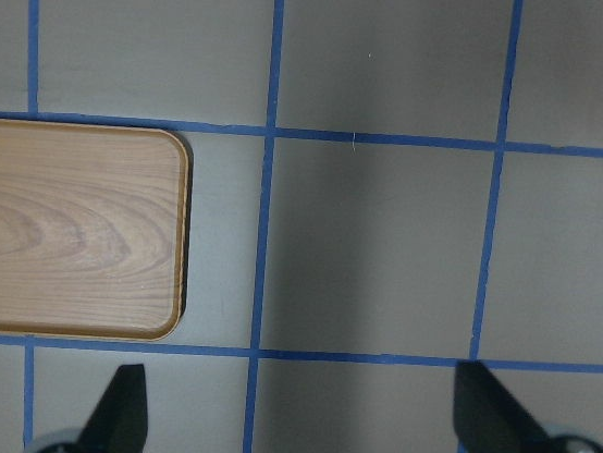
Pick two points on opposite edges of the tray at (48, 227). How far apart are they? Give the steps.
Real size ≈ 22.3 cm
Edges: (38, 333), (49, 123)
Size in pixels = √((49 - 38)² + (333 - 123)²) = 210 px
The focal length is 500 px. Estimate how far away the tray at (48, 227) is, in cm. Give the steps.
Distance = focal length · real size / size in pixels = 500 · 22.3 / 210 = 53.1 cm
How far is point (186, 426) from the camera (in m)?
0.555
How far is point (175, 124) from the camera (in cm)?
51.6
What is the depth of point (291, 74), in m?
0.513
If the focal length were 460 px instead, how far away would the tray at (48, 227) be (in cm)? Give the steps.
Distance = focal length · real size / size in pixels = 460 · 22.3 / 210 = 48.8 cm
